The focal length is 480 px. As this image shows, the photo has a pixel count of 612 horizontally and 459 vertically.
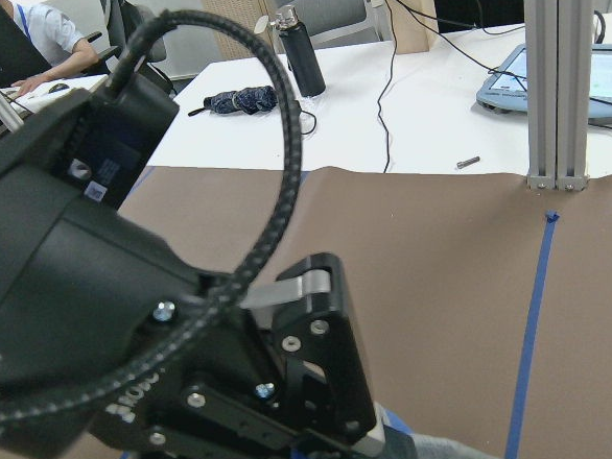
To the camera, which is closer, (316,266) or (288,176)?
(288,176)

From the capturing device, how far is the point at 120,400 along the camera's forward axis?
0.529ft

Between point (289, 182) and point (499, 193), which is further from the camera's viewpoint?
point (499, 193)

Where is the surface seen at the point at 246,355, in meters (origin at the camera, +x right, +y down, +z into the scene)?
(-0.020, 0.042, 0.162)

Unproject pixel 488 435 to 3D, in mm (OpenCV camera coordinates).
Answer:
(172, 195, 462)

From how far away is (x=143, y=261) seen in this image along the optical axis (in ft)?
0.471

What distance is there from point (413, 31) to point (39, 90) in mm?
1780

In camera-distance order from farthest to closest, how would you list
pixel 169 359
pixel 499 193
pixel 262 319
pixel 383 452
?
pixel 499 193 > pixel 383 452 > pixel 262 319 > pixel 169 359

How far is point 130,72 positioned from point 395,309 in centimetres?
48.0

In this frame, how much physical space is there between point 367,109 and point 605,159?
0.525 metres

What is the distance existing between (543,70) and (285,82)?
484 millimetres

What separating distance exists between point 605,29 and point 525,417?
95.9cm

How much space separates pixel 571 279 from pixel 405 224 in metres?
0.223

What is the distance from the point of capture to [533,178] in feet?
2.114

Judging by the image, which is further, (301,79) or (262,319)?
(301,79)

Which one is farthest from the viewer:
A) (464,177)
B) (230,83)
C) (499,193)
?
(230,83)

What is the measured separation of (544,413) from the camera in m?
0.459

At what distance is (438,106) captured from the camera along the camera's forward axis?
1062 millimetres

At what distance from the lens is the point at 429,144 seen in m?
0.978

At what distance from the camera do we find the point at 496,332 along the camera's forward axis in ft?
1.744

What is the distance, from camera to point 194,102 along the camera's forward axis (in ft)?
5.005

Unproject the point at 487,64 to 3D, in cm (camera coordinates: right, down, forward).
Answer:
(42.0, -38.4, 112.0)

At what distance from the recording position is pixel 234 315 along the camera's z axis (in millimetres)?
155
